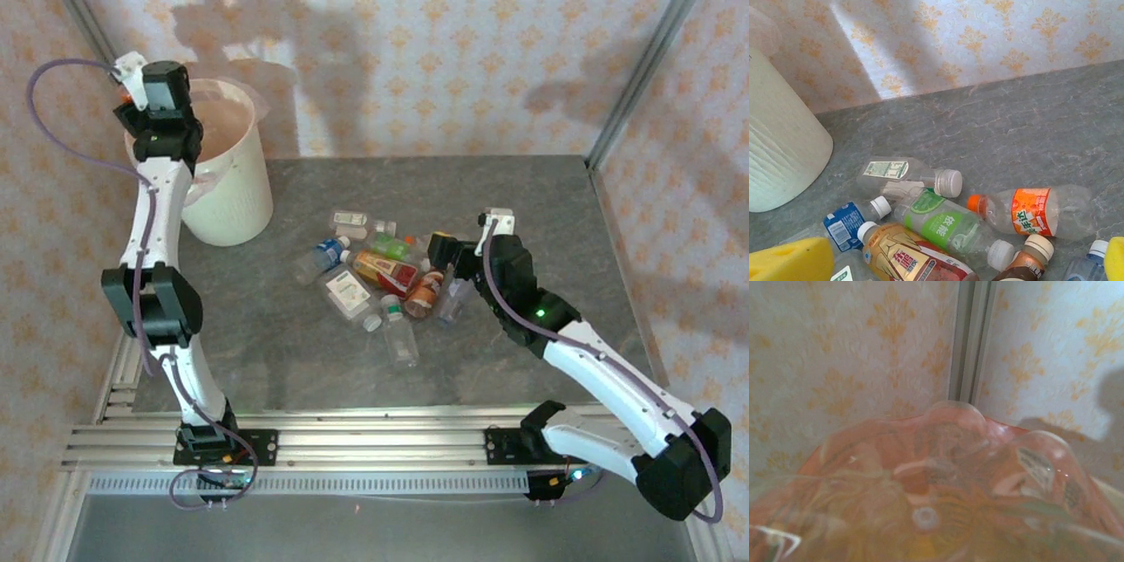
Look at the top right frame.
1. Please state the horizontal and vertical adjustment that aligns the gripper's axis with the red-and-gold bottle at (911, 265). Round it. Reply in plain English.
It needs 2 inches to the left and 7 inches down.
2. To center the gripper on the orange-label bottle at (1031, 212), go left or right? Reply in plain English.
Easy: right.
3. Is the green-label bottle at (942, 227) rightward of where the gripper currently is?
no
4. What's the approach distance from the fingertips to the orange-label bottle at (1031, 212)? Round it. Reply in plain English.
7 inches more.
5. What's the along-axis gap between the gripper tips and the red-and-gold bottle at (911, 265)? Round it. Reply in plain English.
6 inches ahead.
